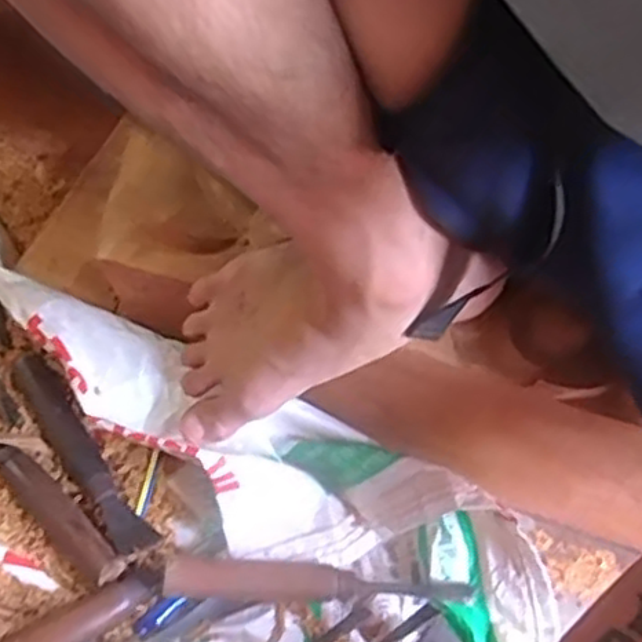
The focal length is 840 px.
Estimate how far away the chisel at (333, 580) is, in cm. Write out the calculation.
Opposite edges: (162, 573), (465, 598)
True span ≈ 20.8 cm
Span in the image = √((465 - 162)² + (598 - 573)²) = 304 px
Distance = focal length · true span / span in the image = 840 · 20.8 / 304 = 57.5 cm
